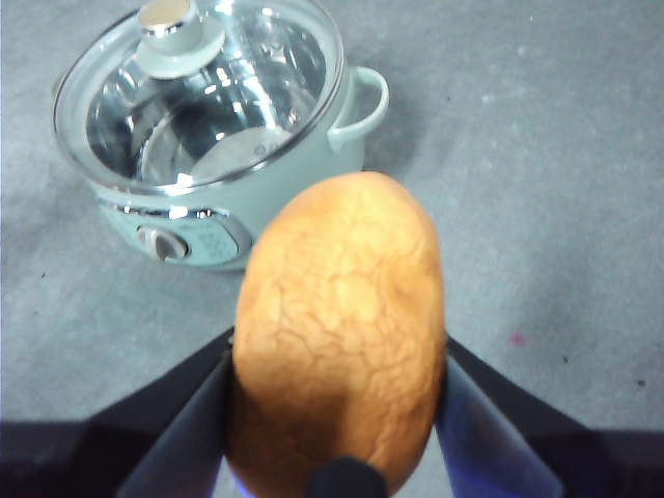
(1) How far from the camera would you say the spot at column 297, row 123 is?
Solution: about 0.484 m
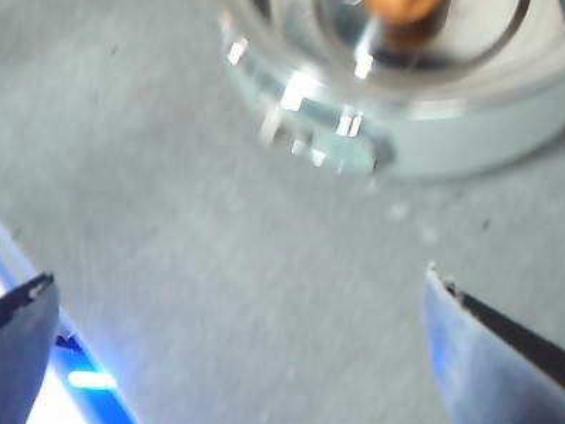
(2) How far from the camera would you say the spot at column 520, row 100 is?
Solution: about 0.298 m
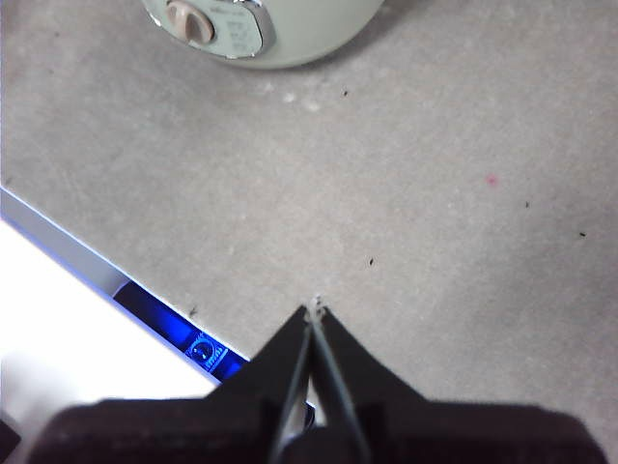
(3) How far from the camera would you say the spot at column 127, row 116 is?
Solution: about 0.420 m
